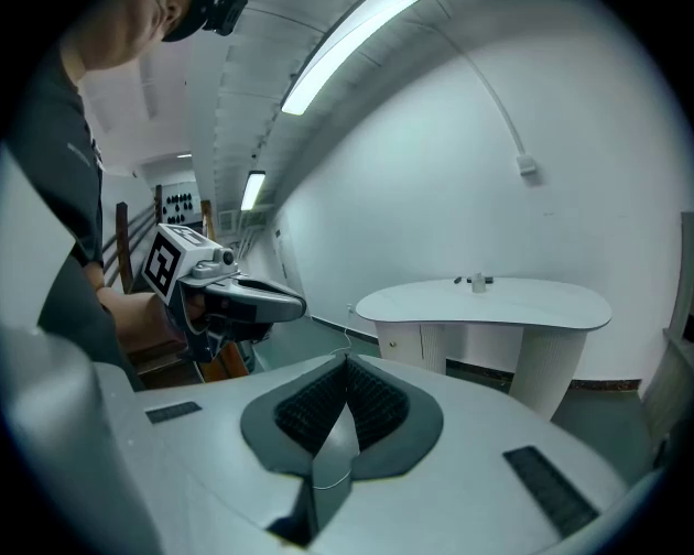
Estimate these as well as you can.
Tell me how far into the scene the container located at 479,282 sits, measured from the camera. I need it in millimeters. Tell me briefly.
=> The z-distance from the camera to the container located at 479,282 is 668 millimeters.
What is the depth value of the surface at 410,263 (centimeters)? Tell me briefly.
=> From the viewpoint of this photo, the surface at 410,263 is 122.5 centimeters away.
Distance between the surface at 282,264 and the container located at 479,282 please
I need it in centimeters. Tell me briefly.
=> As the crow flies, the surface at 282,264 to the container located at 479,282 is 348.0 centimeters.
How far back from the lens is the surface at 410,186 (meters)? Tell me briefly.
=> From the lens, the surface at 410,186 is about 1.041 meters away.
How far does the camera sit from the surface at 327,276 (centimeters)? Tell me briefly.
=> The camera sees the surface at 327,276 at a depth of 218.4 centimeters.
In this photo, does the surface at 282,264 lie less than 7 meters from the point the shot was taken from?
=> Yes
